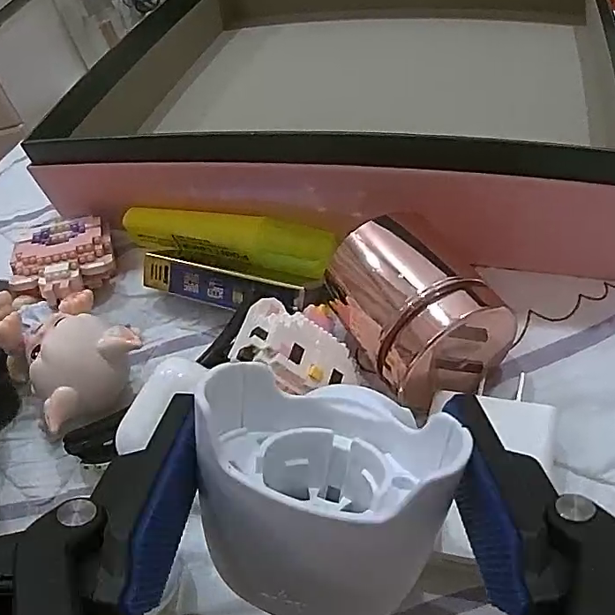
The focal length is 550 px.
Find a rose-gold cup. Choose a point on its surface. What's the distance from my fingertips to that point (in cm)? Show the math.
Where the fingertips would meet: pixel (325, 421), depth ≈ 12.9 cm
Rose-gold cup: pixel (426, 326), depth ≈ 15.3 cm
Ahead = object depth - fingertip depth = 15.3 - 12.9 = 2.4 cm
Right of the fingertips ≈ 2.9 cm
Down from the fingertips ≈ -2.1 cm
Total distance = √(ahead² + right² + down²) = √(2.4² + 2.9² + (-2.1)²) = 4.3 cm
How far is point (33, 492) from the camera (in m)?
0.180
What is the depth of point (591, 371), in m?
0.168
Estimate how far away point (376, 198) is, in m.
0.198
